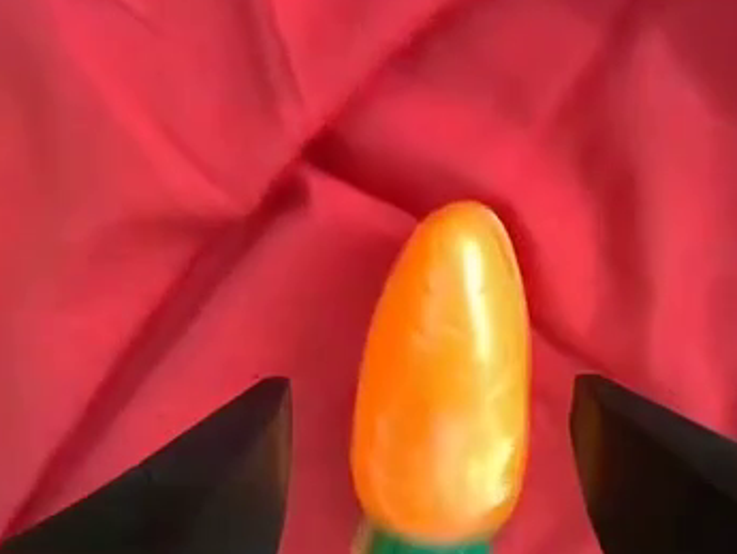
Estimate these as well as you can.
In the image, the carrot is, relative to the red cloth at x=178, y=88, on the right.
Gripper direction (vertical, image) to get away from the red cloth at x=178, y=88: down.
In this shot, the vertical image direction of the red cloth at x=178, y=88 with respect to the carrot is up.
